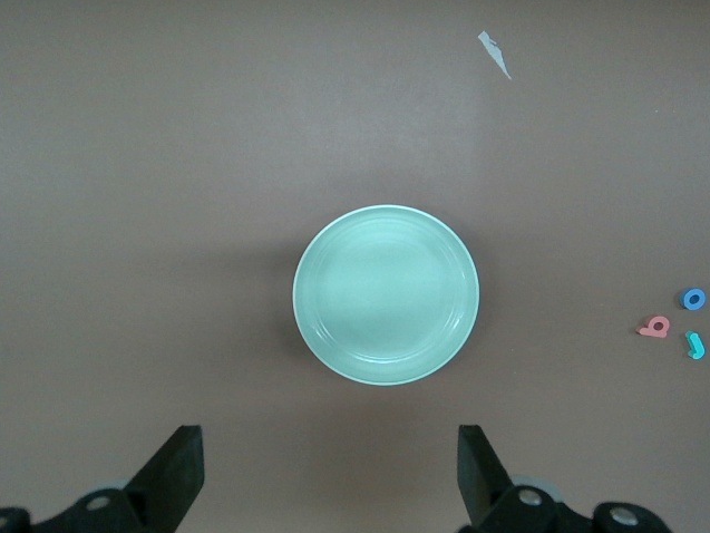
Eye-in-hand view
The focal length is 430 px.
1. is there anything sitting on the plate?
no, it's empty
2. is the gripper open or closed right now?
it's open
3. Report the depth value at the empty green plate at pixel <385, 294>. Measure in cm. Leave out the unit.
47.7
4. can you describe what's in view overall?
a round mint-green dish sits near the middle of a plain grayish-brown surface, with two black gripper fingers at the bottom edge. a few small colorful pieces in blue, pink and teal lie off to the right, and there's a pale, pointed scrap near the top.
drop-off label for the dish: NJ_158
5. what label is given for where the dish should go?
NJ_158
6. What's the depth of the point at <161, 171> in this frame? Measure in cm. Leave out the unit.
45.2
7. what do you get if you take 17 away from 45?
45 minus 17 is 28.
